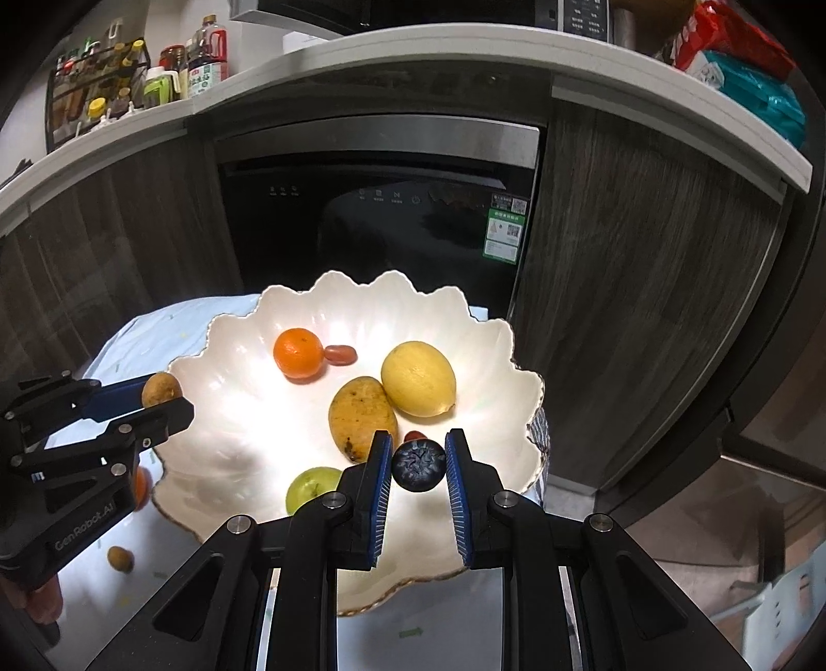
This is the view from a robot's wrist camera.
If I tell someone to run a cable straight from the camera to one object, which needs less cable, the lemon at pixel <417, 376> or the blueberry?
the blueberry
Which way should the wrist camera pan, right or left, to bring the white scalloped bowl at pixel <259, 429> to the middle of the image?
left
